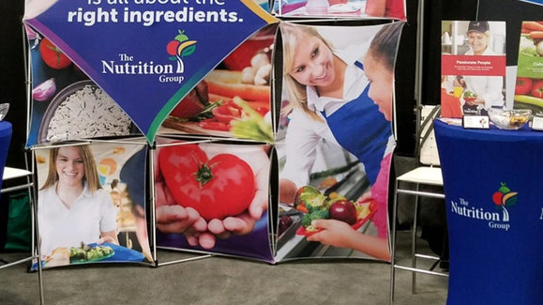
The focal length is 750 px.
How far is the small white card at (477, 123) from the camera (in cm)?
261.3
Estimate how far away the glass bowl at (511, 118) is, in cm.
257.4
